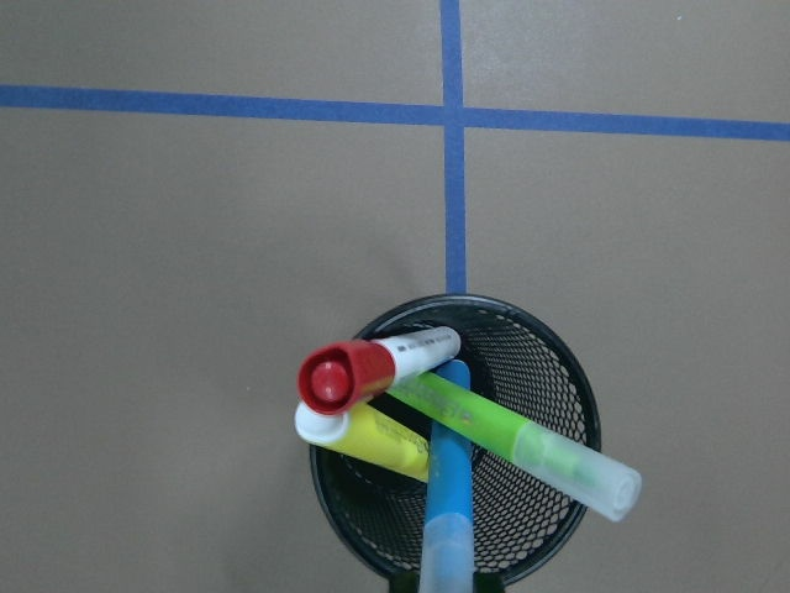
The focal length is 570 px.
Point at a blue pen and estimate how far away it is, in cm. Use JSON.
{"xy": [448, 536], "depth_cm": 14.8}
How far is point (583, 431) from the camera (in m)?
0.192
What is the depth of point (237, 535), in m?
0.253
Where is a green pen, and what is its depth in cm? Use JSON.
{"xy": [596, 481], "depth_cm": 14.1}
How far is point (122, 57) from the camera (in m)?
0.262
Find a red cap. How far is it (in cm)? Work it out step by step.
Location: (343, 373)
Endpoints: (330, 345), (357, 399)
Size in pixels = √((357 − 330)² + (399 − 345)²) = 60 px
Physical size ≈ 1.4 cm
Distance from the camera = focal length × physical size ÷ size in pixels = 570 × 1.4 ÷ 60 = 13.3 cm
